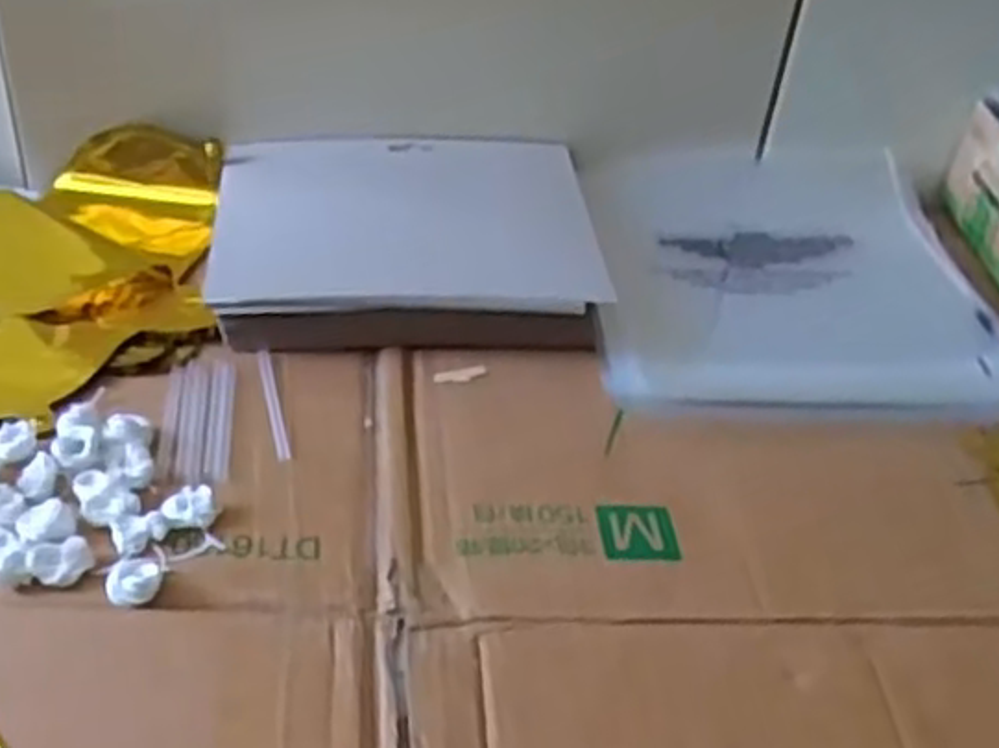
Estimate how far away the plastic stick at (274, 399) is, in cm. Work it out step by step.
Edge pixels: (263, 350), (285, 461)
Physical size ≈ 5.5 cm
Size in the image = √((285 - 263)² + (461 - 350)²) = 113 px
Focal length ≈ 1190 px
Distance from the camera = focal length × physical size / size in the image = 1190 × 5.5 / 113 = 57.9 cm
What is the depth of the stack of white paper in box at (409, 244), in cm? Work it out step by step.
Edge pixels: (204, 275), (609, 272)
Physical size ≈ 22.5 cm
Size in the image = √((609 - 204)² + (275 - 272)²) = 405 px
Distance from the camera = focal length × physical size / size in the image = 1190 × 22.5 / 405 = 66.1 cm
